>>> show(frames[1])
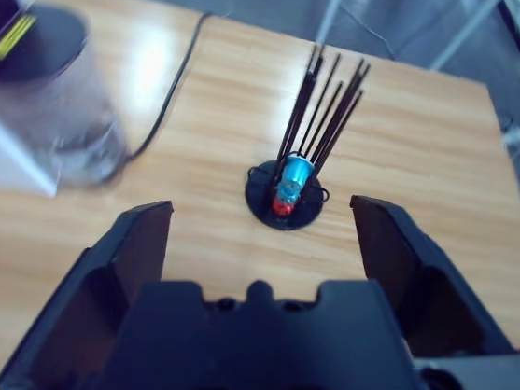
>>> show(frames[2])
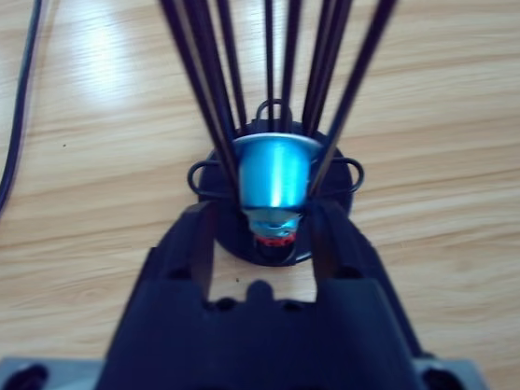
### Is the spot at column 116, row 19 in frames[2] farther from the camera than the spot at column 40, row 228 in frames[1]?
No

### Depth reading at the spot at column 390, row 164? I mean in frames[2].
Roughly 20.9 cm

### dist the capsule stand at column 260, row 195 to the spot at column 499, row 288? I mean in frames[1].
Roughly 34.8 cm

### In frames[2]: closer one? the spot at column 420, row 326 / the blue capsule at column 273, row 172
The blue capsule at column 273, row 172

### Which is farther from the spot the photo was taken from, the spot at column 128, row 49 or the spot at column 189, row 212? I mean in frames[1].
The spot at column 128, row 49

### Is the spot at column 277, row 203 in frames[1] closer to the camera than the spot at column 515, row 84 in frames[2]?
No

